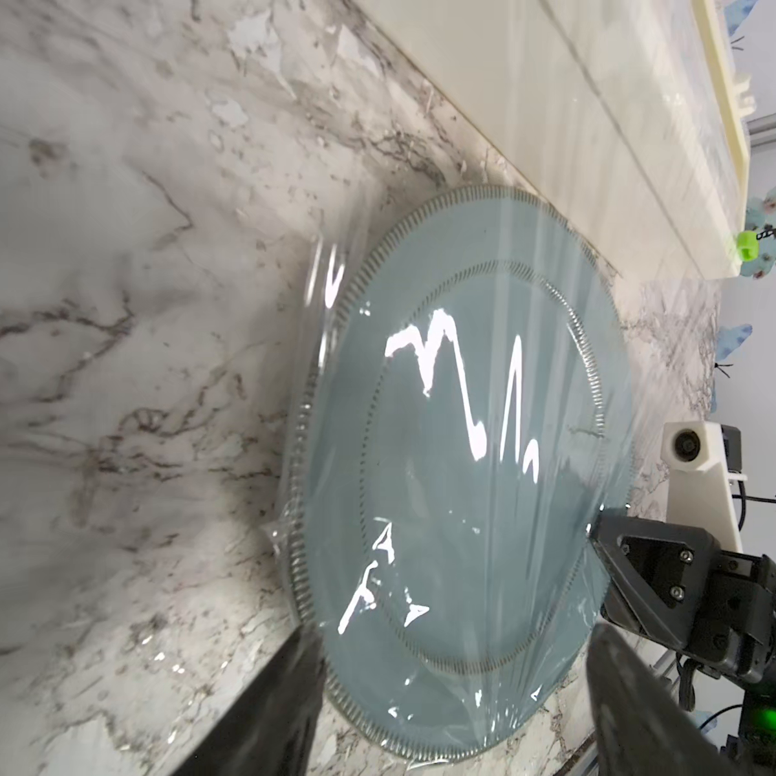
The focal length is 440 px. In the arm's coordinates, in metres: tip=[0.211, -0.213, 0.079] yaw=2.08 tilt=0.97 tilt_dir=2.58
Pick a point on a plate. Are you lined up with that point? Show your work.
Plate: pixel (462, 445)
Going straight down, the gripper lands at: (301, 569)
Offset right in the image ≈ 0.071 m
Offset up in the image ≈ 0.026 m
Image right, in the arm's axes = (cos(yaw), sin(yaw)) = (cos(2.08), sin(2.08)) = (-0.487, 0.873)
Image up, in the arm's axes = (-sin(yaw), cos(yaw)) = (-0.873, -0.487)
Move = offset right * image right + offset up * image up = 0.071 * (-0.487, 0.873) + 0.026 * (-0.873, -0.487) = (-0.057, 0.049) m
Goal = tip + move = (0.211, -0.213) + (-0.057, 0.049) = (0.154, -0.164) m
Distance to move = sqrt((-0.057)^2 + 0.049^2) = 0.075 m
Lined up (within 0.02 m)? 0.075 >= 0.02, so no
